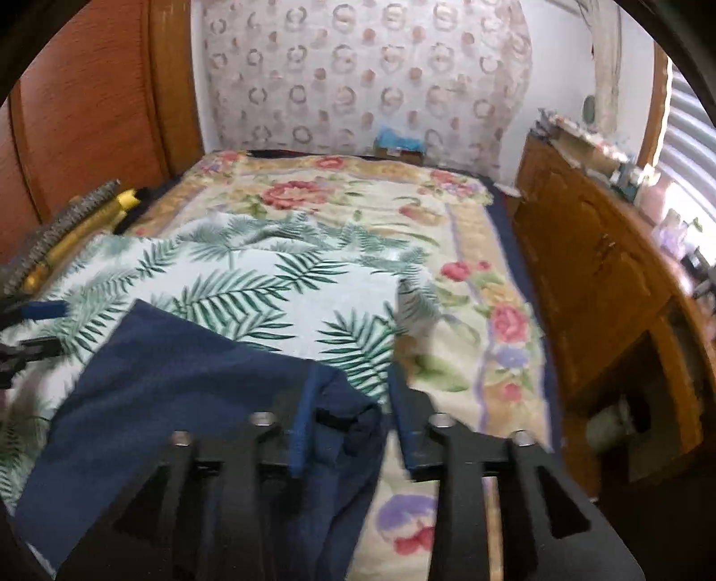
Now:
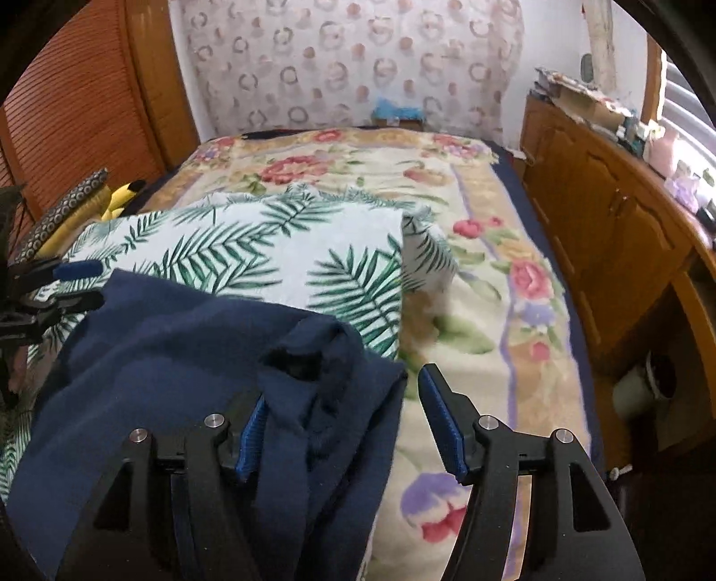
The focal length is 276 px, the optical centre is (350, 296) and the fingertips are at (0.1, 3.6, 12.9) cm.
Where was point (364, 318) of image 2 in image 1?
[362, 375]
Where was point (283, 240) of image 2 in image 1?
[296, 296]
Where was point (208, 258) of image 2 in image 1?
[228, 303]
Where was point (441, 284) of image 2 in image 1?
[425, 330]
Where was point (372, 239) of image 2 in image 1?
[372, 303]
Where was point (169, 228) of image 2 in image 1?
[186, 262]
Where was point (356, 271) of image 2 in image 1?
[358, 333]
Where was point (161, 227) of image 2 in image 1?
[178, 260]
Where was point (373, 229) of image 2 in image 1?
[373, 294]
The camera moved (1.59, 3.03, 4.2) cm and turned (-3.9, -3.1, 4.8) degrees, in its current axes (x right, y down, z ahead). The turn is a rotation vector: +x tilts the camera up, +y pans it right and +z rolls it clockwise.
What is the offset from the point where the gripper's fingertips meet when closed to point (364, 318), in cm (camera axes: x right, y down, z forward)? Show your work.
Match in image 1: (362, 375)
Lens distortion: too large to triangulate
Depth ≈ 15.7 cm
Right of the camera = (x − centre x) × depth ÷ focal length = (364 − 350) × 15.7 ÷ 276 = 0.8 cm
Down from the camera = (y − centre y) × depth ÷ focal length = (318 − 296) × 15.7 ÷ 276 = 1.3 cm
From the fingertips = (right, down, depth) − fingertips = (0.8, 1.3, 15.7) − (0.1, 3.6, 12.9) = (0.7, -2.3, 2.8) cm
Is that point where the fingertips would close? no
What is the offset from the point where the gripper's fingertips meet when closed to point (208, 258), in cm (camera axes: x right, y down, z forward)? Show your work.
Match in image 1: (228, 303)
Lens distortion: too large to triangulate
Depth ≈ 20.5 cm
Right of the camera ≈ -11.6 cm
Down from the camera ≈ -3.1 cm
From the fingertips = (right, down, depth) − fingertips = (-11.6, -3.1, 20.5) − (0.1, 3.6, 12.9) = (-11.7, -6.7, 7.6) cm
Is that point where the fingertips would close? no
